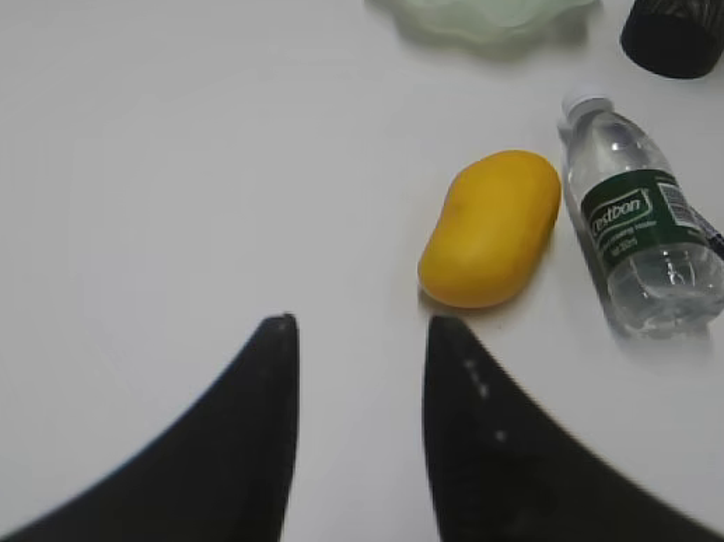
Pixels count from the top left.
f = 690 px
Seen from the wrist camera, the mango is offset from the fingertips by 69 millimetres to the right.
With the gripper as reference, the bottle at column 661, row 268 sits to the right.
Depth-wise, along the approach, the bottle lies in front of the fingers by 230 millimetres.
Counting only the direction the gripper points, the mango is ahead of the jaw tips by 237 millimetres.
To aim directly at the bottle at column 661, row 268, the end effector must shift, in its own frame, down.
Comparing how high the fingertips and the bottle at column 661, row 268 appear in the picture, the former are lower.
